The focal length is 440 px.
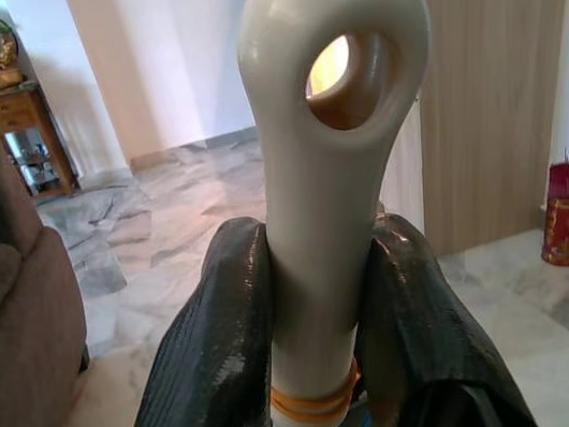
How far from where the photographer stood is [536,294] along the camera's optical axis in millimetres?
1197

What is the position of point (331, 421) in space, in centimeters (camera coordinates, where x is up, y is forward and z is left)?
(-5.1, 10.6, -1.1)

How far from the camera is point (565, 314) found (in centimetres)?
110.9

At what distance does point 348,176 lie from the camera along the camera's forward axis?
0.228ft

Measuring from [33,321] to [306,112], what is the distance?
1.05 m

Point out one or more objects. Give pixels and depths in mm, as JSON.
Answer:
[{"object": "broom handle", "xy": [331, 164], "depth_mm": 67}]

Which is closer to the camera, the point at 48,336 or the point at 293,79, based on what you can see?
the point at 293,79

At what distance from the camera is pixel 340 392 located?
102mm

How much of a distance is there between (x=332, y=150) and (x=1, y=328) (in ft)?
3.25

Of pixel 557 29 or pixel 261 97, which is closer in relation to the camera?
pixel 261 97

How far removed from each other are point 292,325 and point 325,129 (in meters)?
0.04

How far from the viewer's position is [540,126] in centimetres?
129.1

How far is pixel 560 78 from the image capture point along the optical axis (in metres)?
1.23

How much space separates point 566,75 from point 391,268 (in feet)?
4.66

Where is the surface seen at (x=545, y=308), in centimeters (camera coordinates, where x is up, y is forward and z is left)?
(-24.9, 114.5, -68.5)

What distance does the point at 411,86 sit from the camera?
67 millimetres

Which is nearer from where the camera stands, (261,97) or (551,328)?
(261,97)

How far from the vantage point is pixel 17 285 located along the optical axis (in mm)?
919
